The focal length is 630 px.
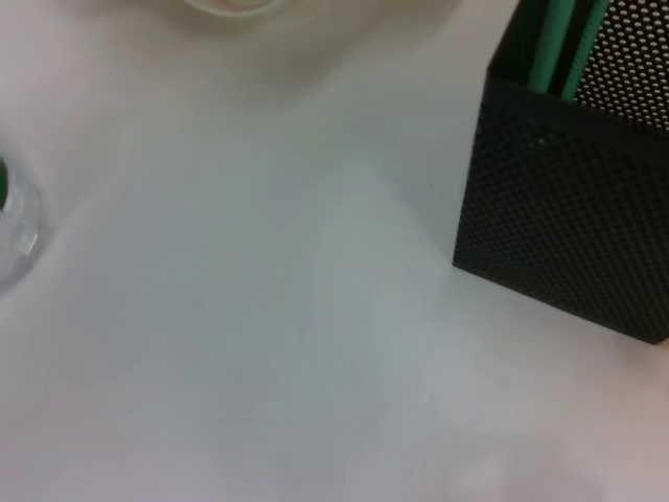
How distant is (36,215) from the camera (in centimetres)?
23.9

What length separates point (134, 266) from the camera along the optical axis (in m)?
0.235

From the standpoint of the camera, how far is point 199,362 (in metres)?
0.219

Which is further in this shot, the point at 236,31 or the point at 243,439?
the point at 236,31

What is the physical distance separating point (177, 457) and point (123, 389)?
3.1 centimetres

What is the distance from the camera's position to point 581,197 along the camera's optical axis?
5.73 inches

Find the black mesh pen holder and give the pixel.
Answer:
[569,198]

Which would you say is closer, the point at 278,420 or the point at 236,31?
the point at 278,420

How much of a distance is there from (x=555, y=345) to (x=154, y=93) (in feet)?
0.603

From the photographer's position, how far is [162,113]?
10.18 inches

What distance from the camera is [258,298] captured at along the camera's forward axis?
0.740ft

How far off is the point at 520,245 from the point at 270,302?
9.0 centimetres

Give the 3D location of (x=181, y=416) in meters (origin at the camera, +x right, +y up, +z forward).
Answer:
(-0.054, -0.055, 0.213)

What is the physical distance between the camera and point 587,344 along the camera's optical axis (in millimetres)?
208

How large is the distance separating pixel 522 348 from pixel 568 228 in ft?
0.201

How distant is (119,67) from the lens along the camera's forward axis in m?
0.269

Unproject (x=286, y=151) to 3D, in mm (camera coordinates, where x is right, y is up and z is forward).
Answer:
(-21, 39, 246)
